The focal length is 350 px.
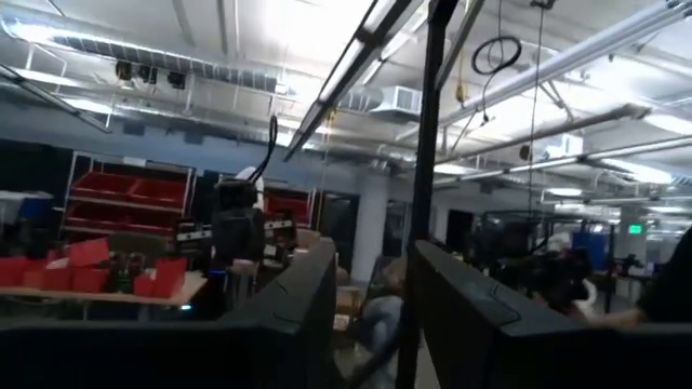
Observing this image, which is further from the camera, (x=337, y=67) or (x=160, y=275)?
(x=337, y=67)

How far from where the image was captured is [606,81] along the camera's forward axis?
10.920 ft

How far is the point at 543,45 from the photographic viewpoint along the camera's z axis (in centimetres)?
302.5

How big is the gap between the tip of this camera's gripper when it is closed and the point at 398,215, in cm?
525.0

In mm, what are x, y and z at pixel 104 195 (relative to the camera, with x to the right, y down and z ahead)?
(-2809, -32, 3993)

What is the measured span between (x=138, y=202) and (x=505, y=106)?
4.353 m

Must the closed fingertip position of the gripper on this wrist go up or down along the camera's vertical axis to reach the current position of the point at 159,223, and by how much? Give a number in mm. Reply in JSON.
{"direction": "down", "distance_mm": 280}

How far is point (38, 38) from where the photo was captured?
341.2cm

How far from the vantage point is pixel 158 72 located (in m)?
4.107

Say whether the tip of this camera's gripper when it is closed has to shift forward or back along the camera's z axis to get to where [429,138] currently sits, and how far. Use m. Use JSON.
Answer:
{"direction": "forward", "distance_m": 0.707}

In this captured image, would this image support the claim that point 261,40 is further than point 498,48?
Yes

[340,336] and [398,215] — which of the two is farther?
[398,215]

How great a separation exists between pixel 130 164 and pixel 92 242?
2605 mm

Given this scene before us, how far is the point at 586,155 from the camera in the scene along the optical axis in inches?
176.29

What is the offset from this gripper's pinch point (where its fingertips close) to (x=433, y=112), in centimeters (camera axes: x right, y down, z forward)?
(19.0, -21.9, 71.5)

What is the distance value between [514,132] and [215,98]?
3.830 meters

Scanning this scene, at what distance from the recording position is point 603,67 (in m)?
3.156

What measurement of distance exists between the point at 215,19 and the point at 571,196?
17.499 feet

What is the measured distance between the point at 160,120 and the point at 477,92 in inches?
154.96

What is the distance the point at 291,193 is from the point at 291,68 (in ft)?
5.896

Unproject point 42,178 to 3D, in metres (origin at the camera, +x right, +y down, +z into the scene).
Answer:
(-3.556, -0.221, 4.028)

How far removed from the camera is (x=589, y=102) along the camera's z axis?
3.658 metres

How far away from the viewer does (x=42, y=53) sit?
3950 millimetres

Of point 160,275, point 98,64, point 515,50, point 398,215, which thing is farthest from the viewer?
point 398,215

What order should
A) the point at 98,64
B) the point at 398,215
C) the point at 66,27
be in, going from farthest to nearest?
1. the point at 398,215
2. the point at 98,64
3. the point at 66,27

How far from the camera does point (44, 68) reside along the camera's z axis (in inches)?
154.27

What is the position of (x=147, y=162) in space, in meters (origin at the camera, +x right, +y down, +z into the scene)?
(-2.486, -0.437, 4.308)
